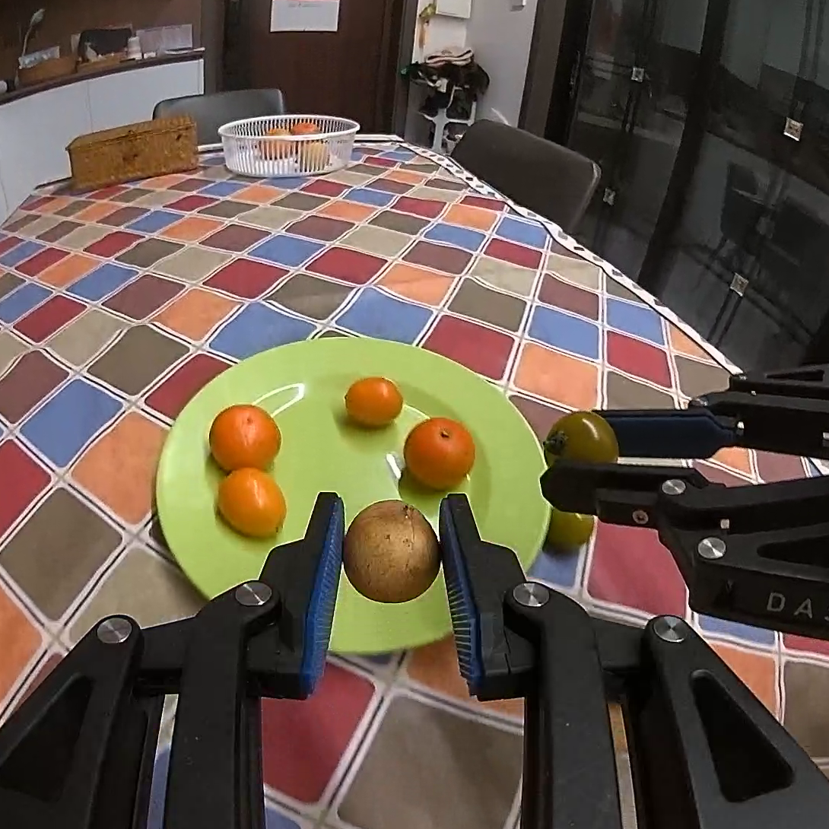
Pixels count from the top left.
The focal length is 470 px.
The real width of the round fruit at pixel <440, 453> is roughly 38mm.
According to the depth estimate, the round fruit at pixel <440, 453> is 245mm from the camera.
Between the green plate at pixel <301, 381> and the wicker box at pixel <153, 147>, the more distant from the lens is the wicker box.
